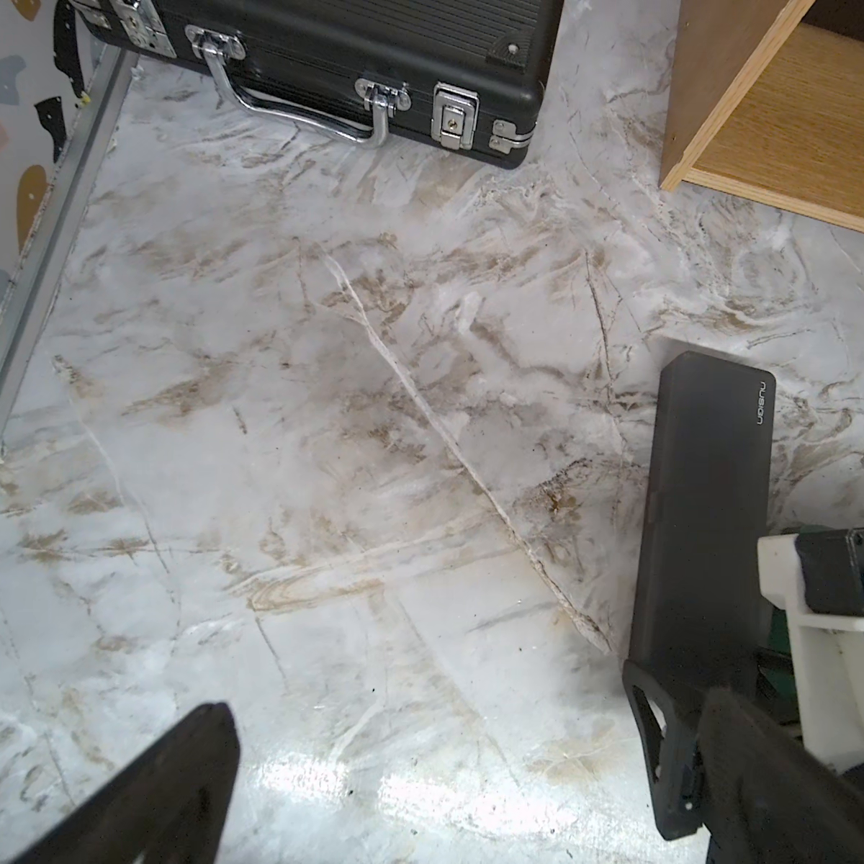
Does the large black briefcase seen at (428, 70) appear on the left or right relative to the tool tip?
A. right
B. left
B
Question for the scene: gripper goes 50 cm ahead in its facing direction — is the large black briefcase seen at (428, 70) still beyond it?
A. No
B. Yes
A
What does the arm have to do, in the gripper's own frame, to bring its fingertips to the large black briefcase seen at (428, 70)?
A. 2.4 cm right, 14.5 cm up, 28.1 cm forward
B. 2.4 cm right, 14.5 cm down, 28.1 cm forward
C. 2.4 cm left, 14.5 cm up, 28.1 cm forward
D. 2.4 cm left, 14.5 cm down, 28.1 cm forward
C
